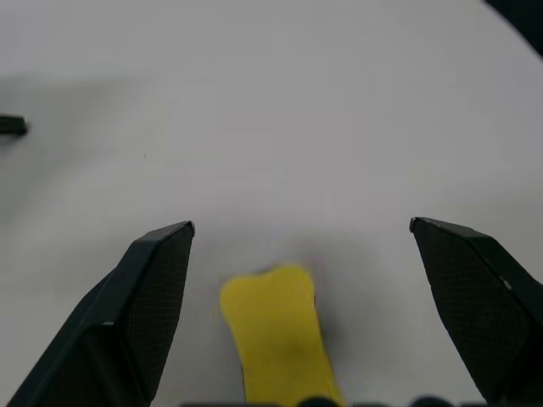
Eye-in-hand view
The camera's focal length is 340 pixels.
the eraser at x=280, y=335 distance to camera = 12 cm
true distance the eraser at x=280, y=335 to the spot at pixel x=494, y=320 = 7 cm
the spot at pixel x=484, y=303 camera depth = 7 cm
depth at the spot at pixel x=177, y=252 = 9 cm
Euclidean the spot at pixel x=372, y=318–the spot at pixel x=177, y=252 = 9 cm
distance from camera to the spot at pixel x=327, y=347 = 13 cm
